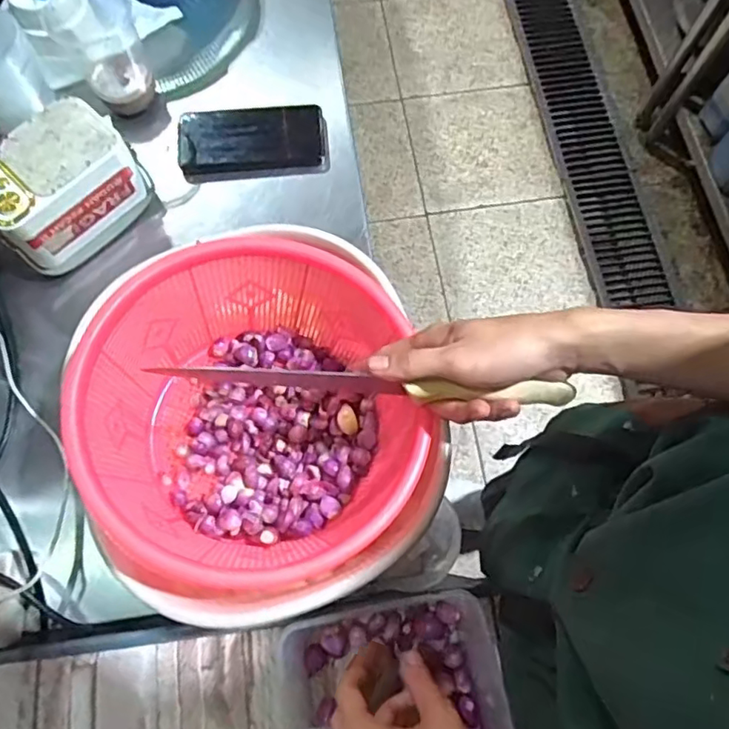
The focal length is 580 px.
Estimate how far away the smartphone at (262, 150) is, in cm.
66.1
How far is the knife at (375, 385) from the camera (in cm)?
40.6
